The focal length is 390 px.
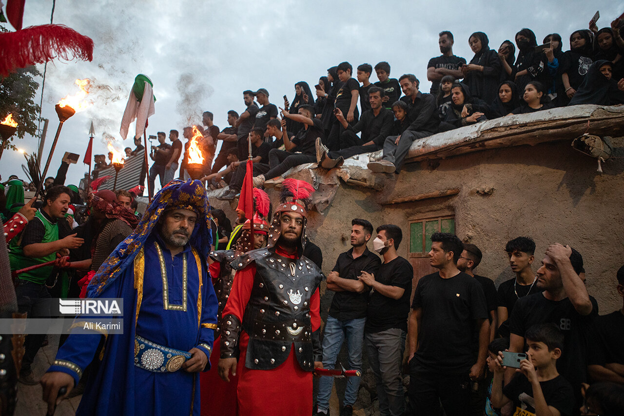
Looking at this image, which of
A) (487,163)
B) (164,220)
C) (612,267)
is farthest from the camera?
(487,163)

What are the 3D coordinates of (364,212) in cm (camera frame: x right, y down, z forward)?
(90, 7, 661)

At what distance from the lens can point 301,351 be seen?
327cm

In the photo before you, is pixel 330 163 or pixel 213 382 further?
pixel 330 163

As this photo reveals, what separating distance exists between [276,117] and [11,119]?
21.4ft

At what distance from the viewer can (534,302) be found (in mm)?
3098

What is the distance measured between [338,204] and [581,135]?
3.42 meters

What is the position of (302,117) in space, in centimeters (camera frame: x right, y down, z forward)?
(-18, -180, 774)

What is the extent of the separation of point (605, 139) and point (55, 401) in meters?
5.34

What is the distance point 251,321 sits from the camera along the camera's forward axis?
328 centimetres

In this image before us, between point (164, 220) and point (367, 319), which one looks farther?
point (367, 319)

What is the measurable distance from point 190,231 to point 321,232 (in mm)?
3677

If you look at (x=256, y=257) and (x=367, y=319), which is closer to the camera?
(x=256, y=257)

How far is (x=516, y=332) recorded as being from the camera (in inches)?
123

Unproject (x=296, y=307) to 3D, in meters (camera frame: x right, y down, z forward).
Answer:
(-0.13, 0.86, 3.34)

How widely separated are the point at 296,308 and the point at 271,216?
12.7 feet

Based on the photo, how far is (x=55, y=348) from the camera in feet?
18.3

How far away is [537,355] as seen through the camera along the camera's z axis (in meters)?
2.69

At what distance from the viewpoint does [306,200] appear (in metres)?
5.55

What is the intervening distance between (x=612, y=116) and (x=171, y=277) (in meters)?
4.68

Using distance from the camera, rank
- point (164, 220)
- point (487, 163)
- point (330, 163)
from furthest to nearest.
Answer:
point (330, 163) → point (487, 163) → point (164, 220)

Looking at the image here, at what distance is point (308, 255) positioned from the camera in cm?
495

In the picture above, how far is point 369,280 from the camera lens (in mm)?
4562
